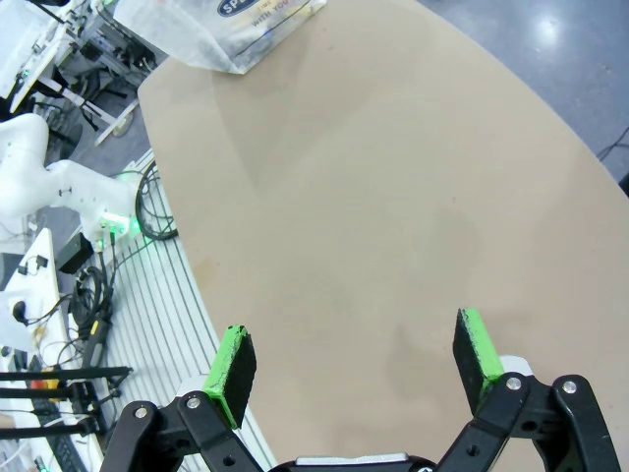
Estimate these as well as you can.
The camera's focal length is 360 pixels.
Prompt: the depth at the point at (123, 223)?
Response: The distance from the camera to the point at (123, 223) is 77.7 cm.

